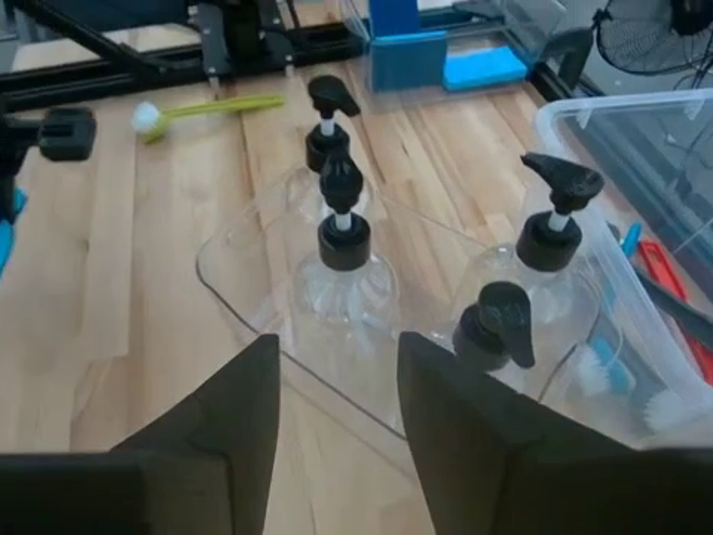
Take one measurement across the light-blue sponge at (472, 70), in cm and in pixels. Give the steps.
True span ≈ 10.5 cm
Edge pixels: (444, 75), (520, 62)
Span in the image = √((520 - 444)² + (75 - 62)²) = 77 px
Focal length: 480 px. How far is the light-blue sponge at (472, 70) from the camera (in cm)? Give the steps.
Depth = focal length × true span / span in the image = 480 × 10.5 / 77 = 65.5 cm
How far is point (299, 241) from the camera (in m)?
0.50
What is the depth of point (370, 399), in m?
0.40
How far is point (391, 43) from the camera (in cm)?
58.9
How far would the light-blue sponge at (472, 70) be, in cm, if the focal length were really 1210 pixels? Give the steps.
Depth = focal length × true span / span in the image = 1210 × 10.5 / 77 = 165.0 cm
